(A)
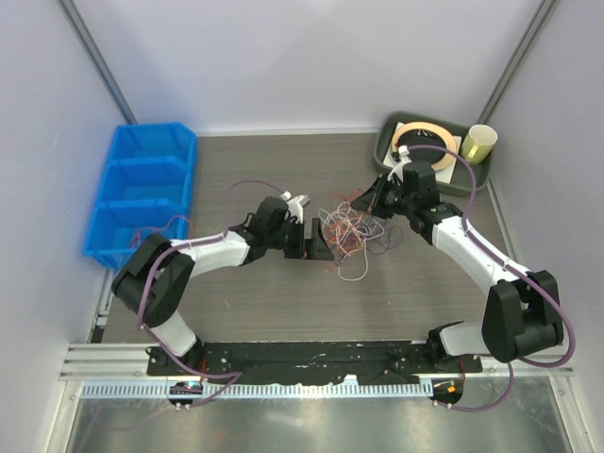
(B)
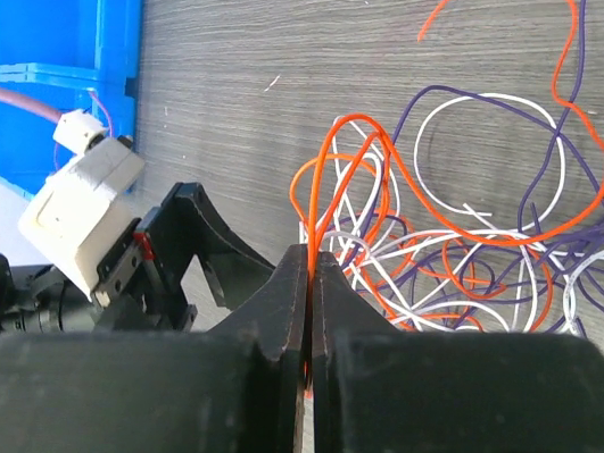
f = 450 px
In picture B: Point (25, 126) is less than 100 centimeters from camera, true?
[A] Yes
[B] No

[A] Yes

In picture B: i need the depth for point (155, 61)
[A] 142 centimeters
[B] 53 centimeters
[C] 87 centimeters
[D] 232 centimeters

[B] 53 centimeters

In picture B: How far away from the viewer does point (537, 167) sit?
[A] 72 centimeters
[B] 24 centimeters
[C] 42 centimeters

[B] 24 centimeters

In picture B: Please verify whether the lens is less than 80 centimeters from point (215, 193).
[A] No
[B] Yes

[B] Yes

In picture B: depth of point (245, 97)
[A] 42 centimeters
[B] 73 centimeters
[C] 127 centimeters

[A] 42 centimeters

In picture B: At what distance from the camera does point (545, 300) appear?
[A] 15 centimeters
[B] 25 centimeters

[B] 25 centimeters

